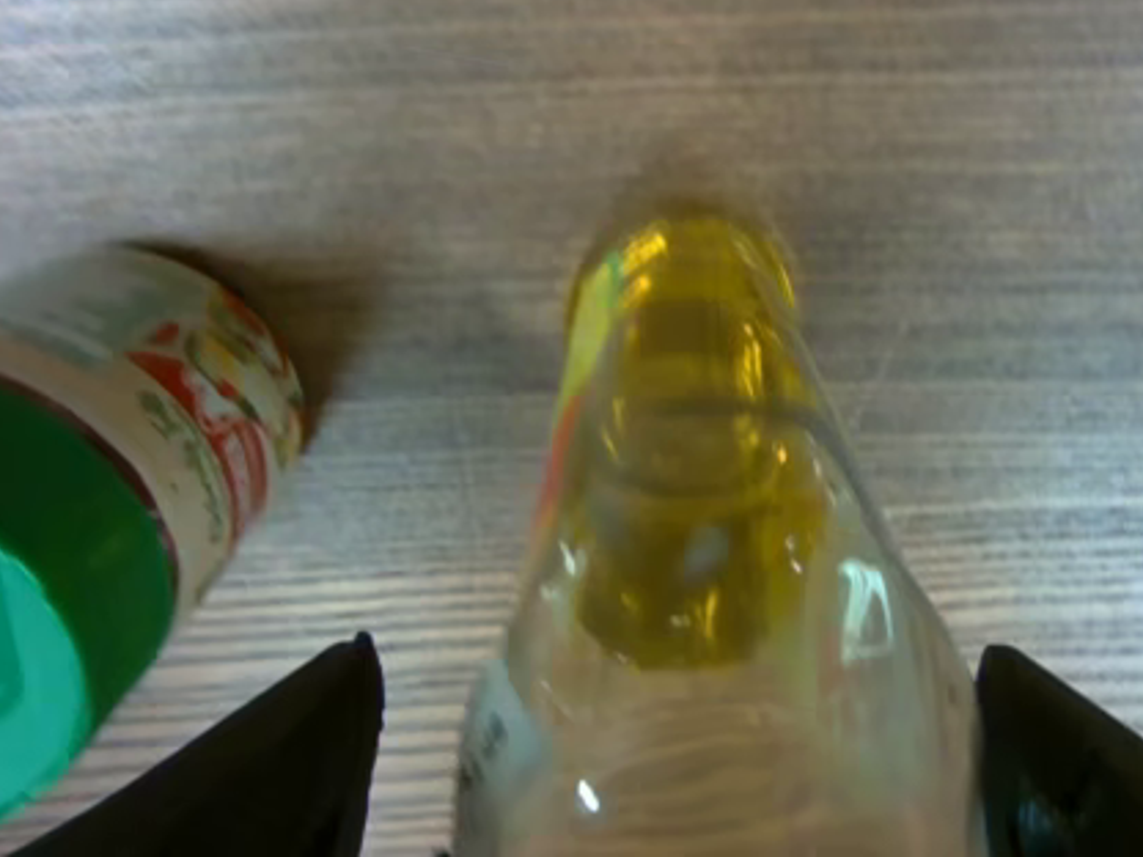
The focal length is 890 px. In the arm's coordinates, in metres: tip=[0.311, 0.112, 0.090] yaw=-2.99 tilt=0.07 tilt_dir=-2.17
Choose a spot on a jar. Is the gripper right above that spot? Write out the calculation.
Jar: pixel (53, 443)
Spot straight below the gripper: (655, 346)
Error right in the picture ≈ -0.084 m
Error up in the picture ≈ 0.011 m (as if seen from straight overhead; perspective puts the point's pixel below the landing spot)
Picture right, in the arm's axes = (cos(yaw), sin(yaw)) = (cos(-2.99), sin(-2.99)) = (-0.989, -0.151)
Picture up, in the arm's axes = (-sin(yaw), cos(yaw)) = (0.151, -0.989)
Move = error right · picture right + error up · picture up = -0.084 · (-0.989, -0.151) + 0.011 · (0.151, -0.989) = (0.085, 0.002) m
Goal = tip + move = (0.311, 0.112) + (0.085, 0.002) = (0.396, 0.114) m
Length of the move = √(0.085² + 0.002²) = 0.085 m
Lined up (within 0.02 m)? 0.085 ≥ 0.02, so no
